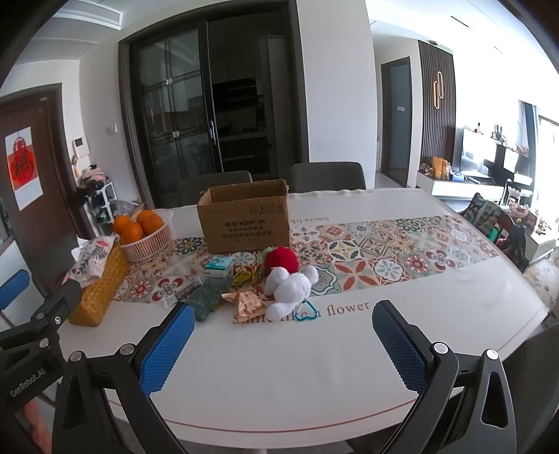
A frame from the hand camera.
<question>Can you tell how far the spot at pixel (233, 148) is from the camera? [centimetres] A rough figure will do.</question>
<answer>328 centimetres.</answer>
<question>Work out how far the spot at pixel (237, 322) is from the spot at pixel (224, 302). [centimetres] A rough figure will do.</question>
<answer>Somewhere around 6 centimetres.</answer>
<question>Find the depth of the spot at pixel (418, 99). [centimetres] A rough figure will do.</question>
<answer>Somewhere near 200 centimetres.</answer>
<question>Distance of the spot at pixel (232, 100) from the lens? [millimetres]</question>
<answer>Approximately 3037 millimetres.</answer>
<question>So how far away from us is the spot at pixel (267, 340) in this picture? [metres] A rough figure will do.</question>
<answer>It's about 0.36 metres away.</answer>
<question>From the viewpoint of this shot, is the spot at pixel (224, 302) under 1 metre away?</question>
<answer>Yes</answer>
